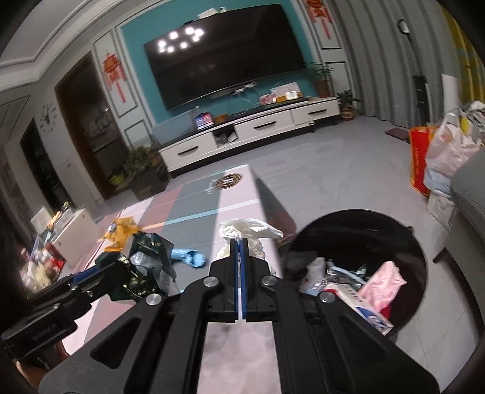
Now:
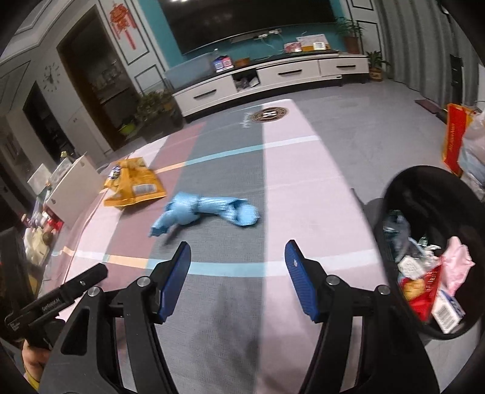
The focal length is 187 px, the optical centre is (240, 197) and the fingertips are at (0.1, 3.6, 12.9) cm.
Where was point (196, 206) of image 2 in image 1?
[169, 254]
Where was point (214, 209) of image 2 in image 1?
[179, 256]
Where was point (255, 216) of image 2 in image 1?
[203, 261]
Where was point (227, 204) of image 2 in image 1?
[186, 253]
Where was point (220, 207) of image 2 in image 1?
[182, 255]
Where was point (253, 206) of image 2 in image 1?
[202, 254]
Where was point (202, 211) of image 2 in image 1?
[172, 258]
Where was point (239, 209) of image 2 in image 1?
[194, 256]
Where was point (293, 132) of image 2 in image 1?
[241, 197]
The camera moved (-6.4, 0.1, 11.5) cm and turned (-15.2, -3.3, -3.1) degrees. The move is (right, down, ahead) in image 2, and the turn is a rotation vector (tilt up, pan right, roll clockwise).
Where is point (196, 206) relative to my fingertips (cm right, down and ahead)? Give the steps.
In image 1: (169, 254)
Lens distortion: too large to triangulate
Estimated depth ≈ 22.0 cm
Right of the camera = (x − centre x) × depth ÷ focal length = (196 − 240) × 22.0 ÷ 187 = -5.2 cm
Down from the camera = (y − centre y) × depth ÷ focal length = (206 − 197) × 22.0 ÷ 187 = 1.1 cm
From the fingertips = (right, down, depth) − fingertips = (-5.2, 1.1, 22.0) − (0.1, 3.6, 12.9) = (-5.3, -2.5, 9.1) cm
If I closed now, would that point be between the fingertips? no
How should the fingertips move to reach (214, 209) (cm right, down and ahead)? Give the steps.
In image 1: (179, 256)
Lens distortion: too large to triangulate
Estimated depth ≈ 21.7 cm
Right of the camera = (x − centre x) × depth ÷ focal length = (214 − 240) × 21.7 ÷ 187 = -3.0 cm
Down from the camera = (y − centre y) × depth ÷ focal length = (209 − 197) × 21.7 ÷ 187 = 1.4 cm
From the fingertips = (right, down, depth) − fingertips = (-3.0, 1.4, 21.7) − (0.1, 3.6, 12.9) = (-3.1, -2.2, 8.8) cm
If I closed now, would that point be between the fingertips? no
